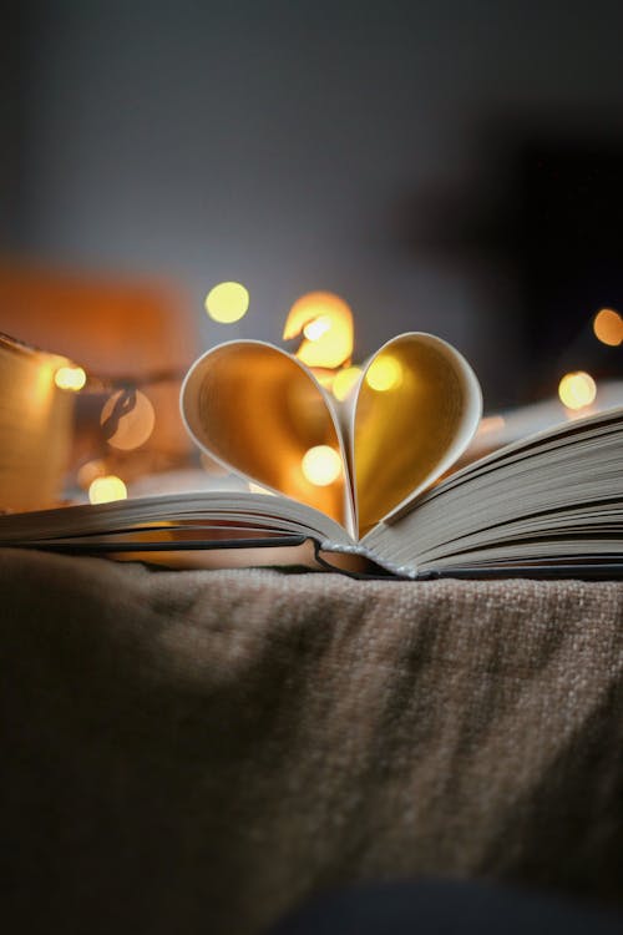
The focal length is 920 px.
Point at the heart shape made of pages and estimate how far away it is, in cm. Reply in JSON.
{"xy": [360, 429], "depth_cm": 34.6}
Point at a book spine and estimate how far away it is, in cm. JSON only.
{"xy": [370, 557], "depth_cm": 27.7}
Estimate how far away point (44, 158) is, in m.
0.497
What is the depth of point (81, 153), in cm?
50.1
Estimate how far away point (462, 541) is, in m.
0.277
